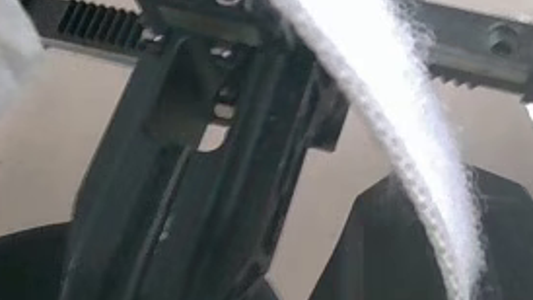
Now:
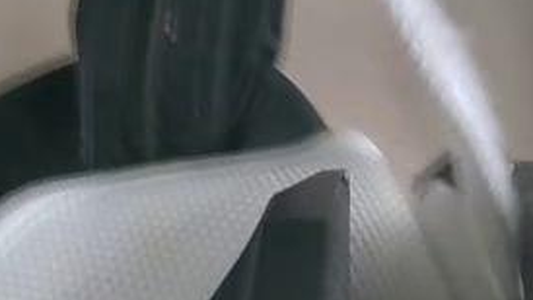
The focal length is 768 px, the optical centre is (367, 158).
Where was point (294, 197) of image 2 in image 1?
on the gripper
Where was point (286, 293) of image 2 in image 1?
on the gripper
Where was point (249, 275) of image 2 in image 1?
on the gripper
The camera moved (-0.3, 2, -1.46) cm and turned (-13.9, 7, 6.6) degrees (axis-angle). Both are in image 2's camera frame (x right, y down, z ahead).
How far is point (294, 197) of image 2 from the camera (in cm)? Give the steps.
Match in image 1: it moves with the camera, so can't triangulate
Depth by eye ≈ 8.2 cm
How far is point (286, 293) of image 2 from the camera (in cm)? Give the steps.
Match in image 1: it moves with the camera, so can't triangulate
Depth by eye ≈ 6.9 cm
